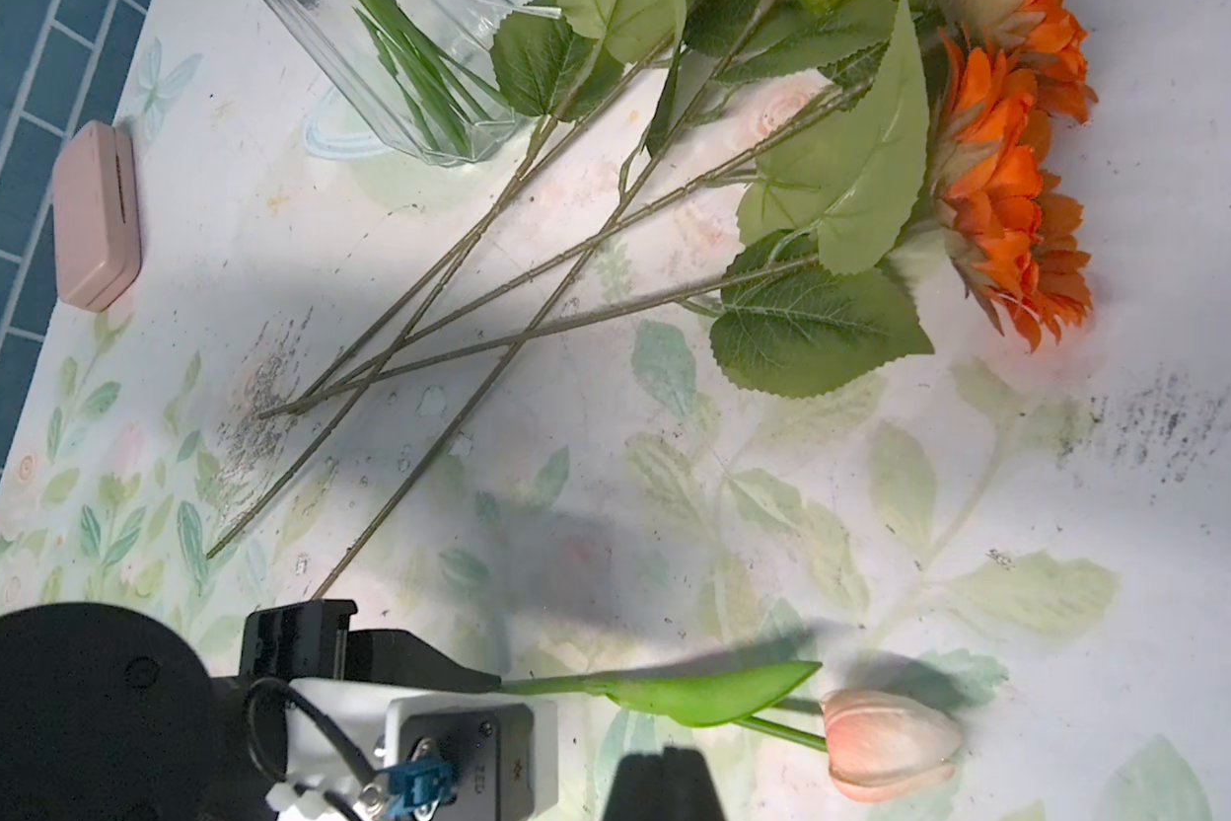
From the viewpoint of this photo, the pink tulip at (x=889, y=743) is 9 inches away.
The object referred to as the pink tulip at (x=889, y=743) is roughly 2 inches long.
